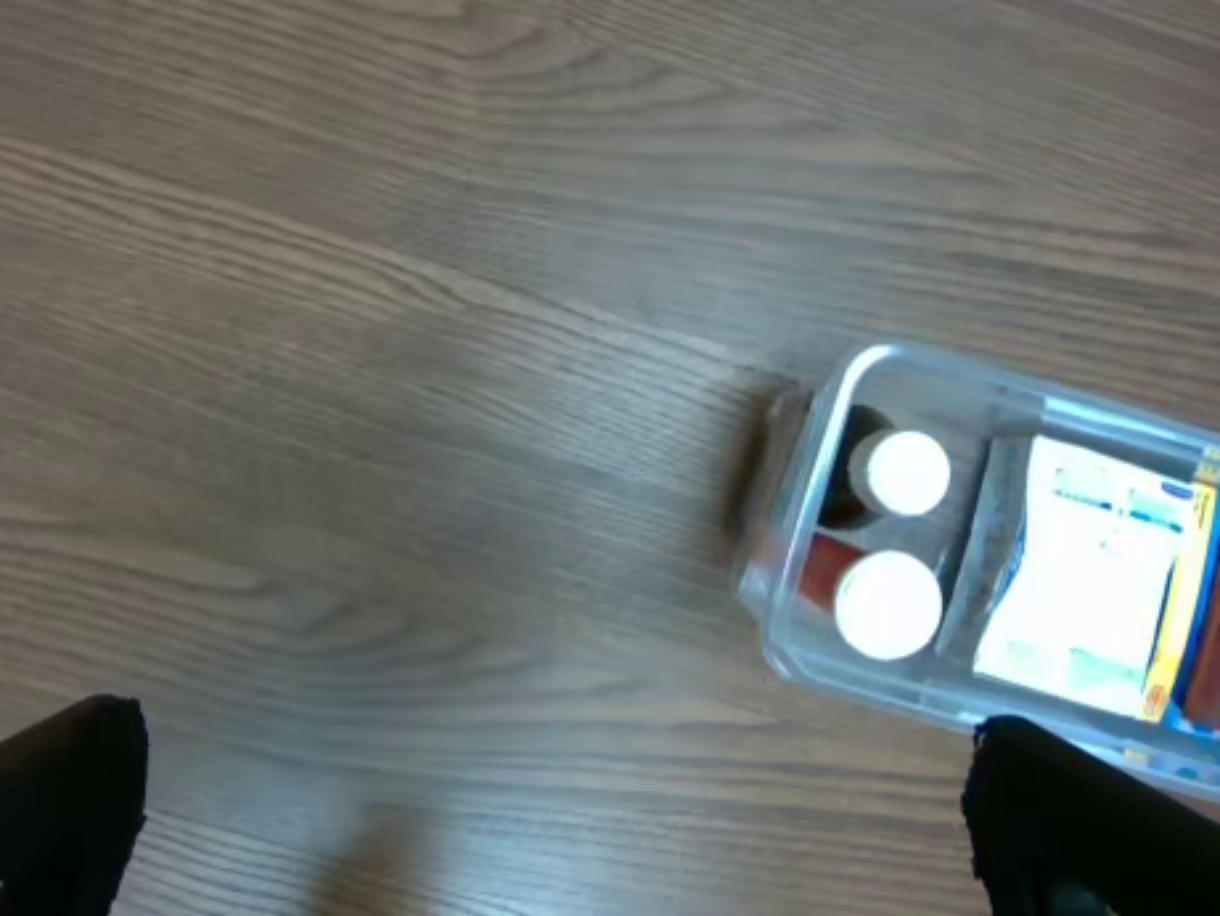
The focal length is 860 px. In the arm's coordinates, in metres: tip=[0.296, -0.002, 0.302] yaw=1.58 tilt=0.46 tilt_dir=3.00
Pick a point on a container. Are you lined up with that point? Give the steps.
Container: pixel (940, 395)
Going straight down, the gripper lands at: (504, 510)
Offset right in the picture ≈ 0.213 m
Offset up in the picture ≈ 0.057 m
Picture right, in the arm's axes = (cos(yaw), sin(yaw)) = (cos(1.58), sin(1.58)) = (-0.009, 1.000)
Picture up, in the arm's axes = (-sin(yaw), cos(yaw)) = (-1.000, -0.009)
Move = offset right × picture right + offset up × picture up = 0.213 × (-0.009, 1.000) + 0.057 × (-1.000, -0.009) = (-0.059, 0.212) m
Goal = tip + move = (0.296, -0.002) + (-0.059, 0.212) = (0.237, 0.210) m
Length of the move = √((-0.059)² + 0.212²) = 0.220 m
Lined up (within 0.02 m)? 0.220 ≥ 0.02, so no
